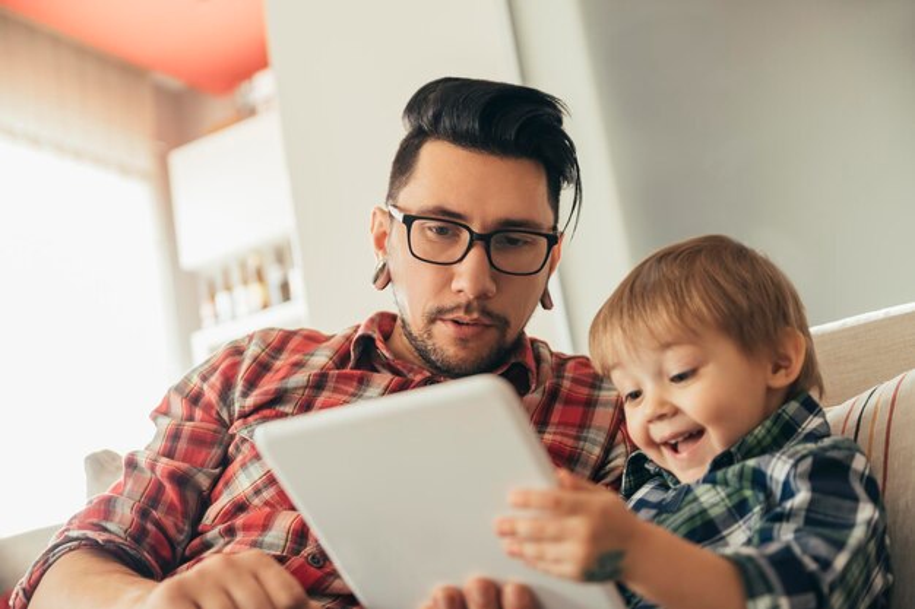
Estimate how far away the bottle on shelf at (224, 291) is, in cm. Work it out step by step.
Edges: (221, 269), (226, 321)
Physical size: about 26.9 cm
Size in pixels = sqrt((226 - 221)^2 + (321 - 269)^2) = 52 px
Focal length: about 930 px
Depth = focal length * physical size / size in pixels = 930 * 26.9 / 52 = 481.1 cm
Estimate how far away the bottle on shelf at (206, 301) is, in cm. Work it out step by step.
Edges: (205, 276), (208, 326)
Physical size: about 26.5 cm
Size in pixels = sqrt((208 - 205)^2 + (326 - 276)^2) = 50 px
Depth = focal length * physical size / size in pixels = 930 * 26.5 / 50 = 492.9 cm
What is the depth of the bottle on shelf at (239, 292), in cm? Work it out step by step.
Edges: (237, 261), (241, 317)
Physical size: about 28.5 cm
Size in pixels = sqrt((241 - 237)^2 + (317 - 261)^2) = 56 px
Depth = focal length * physical size / size in pixels = 930 * 28.5 / 56 = 473.3 cm
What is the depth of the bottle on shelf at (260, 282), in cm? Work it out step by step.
Edges: (254, 252), (260, 310)
Physical size: about 29.2 cm
Size in pixels = sqrt((260 - 254)^2 + (310 - 252)^2) = 58 px
Depth = focal length * physical size / size in pixels = 930 * 29.2 / 58 = 468.2 cm
